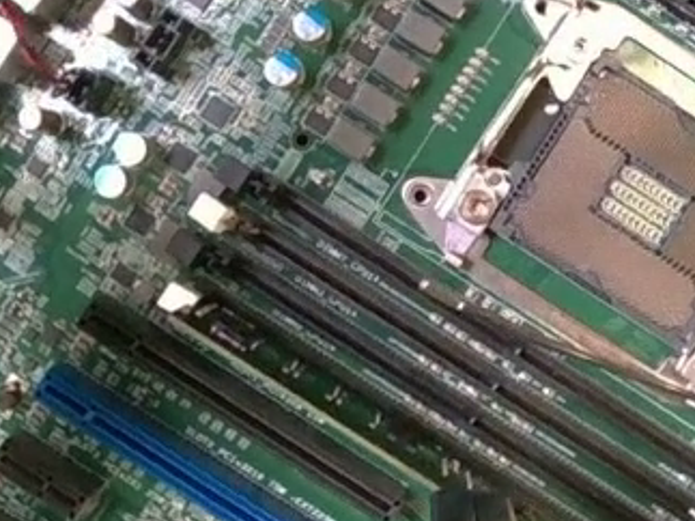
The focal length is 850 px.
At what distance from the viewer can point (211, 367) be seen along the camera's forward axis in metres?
0.21

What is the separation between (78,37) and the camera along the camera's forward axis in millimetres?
214

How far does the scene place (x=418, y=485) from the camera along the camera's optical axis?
0.713ft

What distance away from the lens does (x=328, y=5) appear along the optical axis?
209 millimetres

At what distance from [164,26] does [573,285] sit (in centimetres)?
11.8

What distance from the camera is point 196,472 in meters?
0.21

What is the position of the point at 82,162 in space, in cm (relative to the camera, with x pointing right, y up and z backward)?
(-6.7, 2.5, -21.8)

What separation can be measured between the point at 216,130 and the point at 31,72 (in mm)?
49

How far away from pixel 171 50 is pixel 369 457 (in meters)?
0.11

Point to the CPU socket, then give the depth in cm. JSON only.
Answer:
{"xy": [661, 188], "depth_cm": 20.6}

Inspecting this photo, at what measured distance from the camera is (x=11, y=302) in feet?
0.73

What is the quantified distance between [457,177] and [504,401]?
56 mm

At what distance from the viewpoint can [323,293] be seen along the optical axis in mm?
215

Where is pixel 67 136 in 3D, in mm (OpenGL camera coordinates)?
(-70, 31, -217)

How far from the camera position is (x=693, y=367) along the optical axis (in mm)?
204
